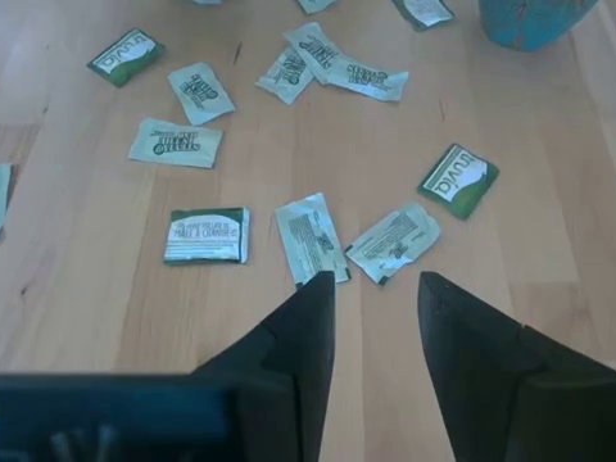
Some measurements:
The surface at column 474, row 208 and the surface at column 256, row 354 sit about 9.8 inches from each other.
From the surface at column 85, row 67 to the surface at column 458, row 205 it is 12.3 inches.
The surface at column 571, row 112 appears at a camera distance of 12.3 inches.
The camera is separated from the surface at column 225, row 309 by 10.0 inches.
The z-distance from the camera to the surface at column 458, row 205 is 11.0 inches.
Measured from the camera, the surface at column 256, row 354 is 2.5 inches away.
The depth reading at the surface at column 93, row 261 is 10.7 inches.
